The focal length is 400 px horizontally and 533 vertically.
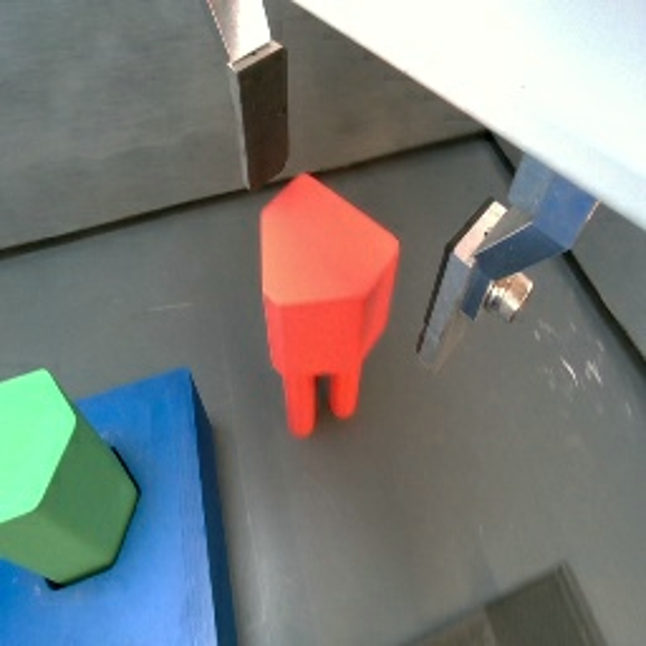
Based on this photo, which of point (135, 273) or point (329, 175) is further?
point (329, 175)

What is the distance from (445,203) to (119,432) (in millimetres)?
259

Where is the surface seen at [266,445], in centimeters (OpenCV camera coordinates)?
(-2.8, 5.1, 22.4)

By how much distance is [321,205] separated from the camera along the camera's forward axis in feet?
0.544

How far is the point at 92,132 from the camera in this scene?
0.279 meters

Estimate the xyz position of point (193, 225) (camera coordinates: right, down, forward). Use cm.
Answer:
(-9.3, -5.7, 30.0)

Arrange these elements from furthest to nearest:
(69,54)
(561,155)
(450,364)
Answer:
(69,54) > (450,364) > (561,155)

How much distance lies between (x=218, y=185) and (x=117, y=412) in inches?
6.64

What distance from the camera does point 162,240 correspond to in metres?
0.293

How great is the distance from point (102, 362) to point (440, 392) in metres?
0.211

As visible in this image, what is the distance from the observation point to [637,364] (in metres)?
0.248

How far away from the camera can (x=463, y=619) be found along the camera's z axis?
181 mm

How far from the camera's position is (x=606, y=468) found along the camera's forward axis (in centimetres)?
21.9

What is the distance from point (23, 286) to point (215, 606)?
232 millimetres

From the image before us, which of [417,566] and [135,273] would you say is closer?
[417,566]

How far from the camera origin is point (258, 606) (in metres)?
0.189

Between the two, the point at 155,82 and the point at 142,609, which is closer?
the point at 142,609

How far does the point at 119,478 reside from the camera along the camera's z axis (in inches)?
5.94

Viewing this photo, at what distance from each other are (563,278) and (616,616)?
0.162 m

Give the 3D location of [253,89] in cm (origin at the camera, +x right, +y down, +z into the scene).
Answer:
(-2.2, -6.2, 13.8)

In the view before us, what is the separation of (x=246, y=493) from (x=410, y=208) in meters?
0.202

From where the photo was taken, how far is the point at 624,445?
22.4 centimetres

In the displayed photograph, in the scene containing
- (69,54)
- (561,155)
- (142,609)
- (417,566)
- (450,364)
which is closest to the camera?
(561,155)
